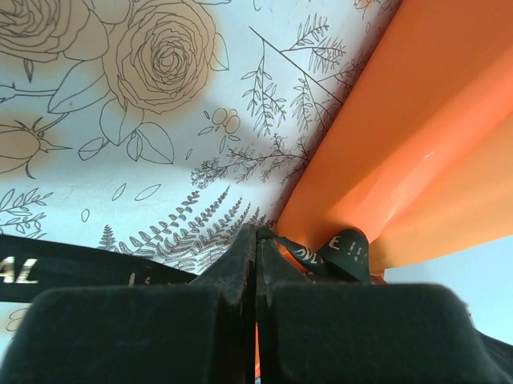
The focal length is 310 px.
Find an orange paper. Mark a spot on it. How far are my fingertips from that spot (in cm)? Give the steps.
Where the fingertips would meet: at (256, 232), depth ~ 14.9 cm
Orange paper: at (434, 90), depth ~ 15.2 cm
Ahead = object depth - fingertip depth = 15.2 - 14.9 = 0.3 cm
Right of the fingertips ~ 8.7 cm
Down from the fingertips ~ -6.9 cm
Total distance = sqrt(ahead**2 + right**2 + down**2) = sqrt(0.3**2 + 8.7**2 + (-6.9)**2) = 11.1 cm
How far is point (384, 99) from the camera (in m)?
0.169
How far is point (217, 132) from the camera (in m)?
0.145
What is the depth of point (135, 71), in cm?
10.3
